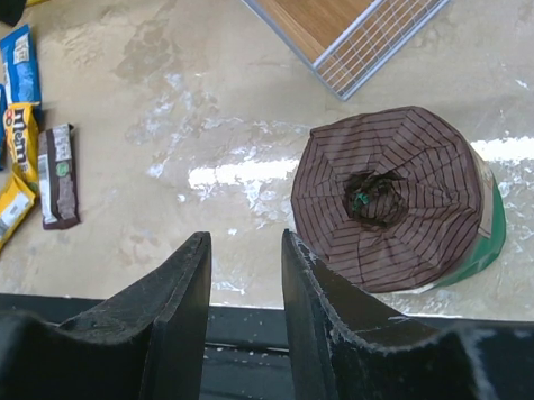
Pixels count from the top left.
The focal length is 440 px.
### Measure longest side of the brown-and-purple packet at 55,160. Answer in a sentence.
In the real world, the longest dimension of the brown-and-purple packet at 55,160 is about 12.2 centimeters.

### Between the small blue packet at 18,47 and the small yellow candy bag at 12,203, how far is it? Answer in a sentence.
Measured in 3D, the distance from the small yellow candy bag at 12,203 to the small blue packet at 18,47 is 21.4 centimeters.

